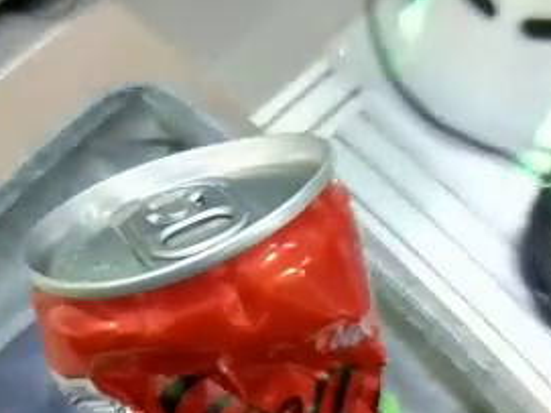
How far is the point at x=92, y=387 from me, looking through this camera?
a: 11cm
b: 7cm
a
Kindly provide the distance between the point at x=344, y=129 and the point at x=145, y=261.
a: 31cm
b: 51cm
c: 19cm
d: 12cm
b
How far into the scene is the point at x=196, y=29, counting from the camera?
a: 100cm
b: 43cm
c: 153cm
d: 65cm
c
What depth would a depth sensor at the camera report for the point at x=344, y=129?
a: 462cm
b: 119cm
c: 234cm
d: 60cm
d
